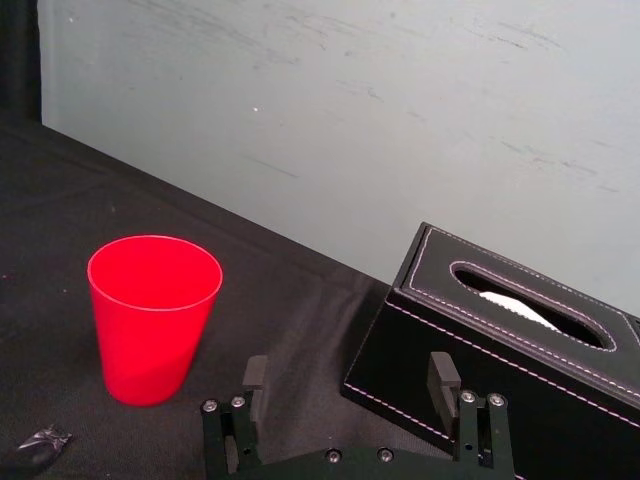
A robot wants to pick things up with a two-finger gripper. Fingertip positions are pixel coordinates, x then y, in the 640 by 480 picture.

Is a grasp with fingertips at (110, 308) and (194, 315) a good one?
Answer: No

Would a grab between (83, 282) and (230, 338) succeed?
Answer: Yes

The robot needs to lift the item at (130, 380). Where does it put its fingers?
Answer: [[63, 306], [232, 316]]

